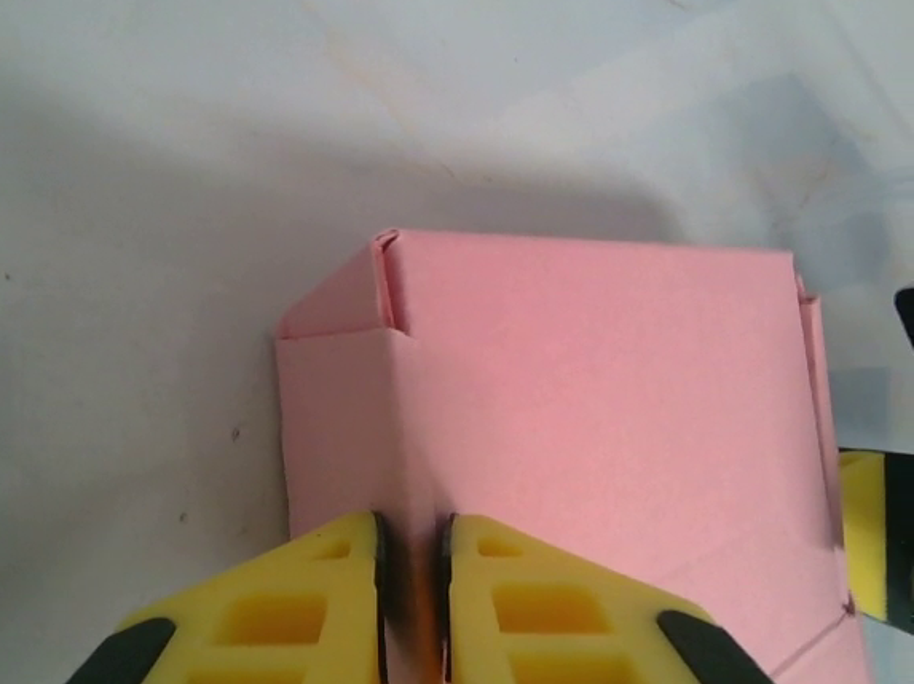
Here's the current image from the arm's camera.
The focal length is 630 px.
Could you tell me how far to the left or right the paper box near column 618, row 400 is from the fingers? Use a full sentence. With respect to the gripper tips, the lateral displacement of the paper box near column 618, row 400 is 4 cm to the right.
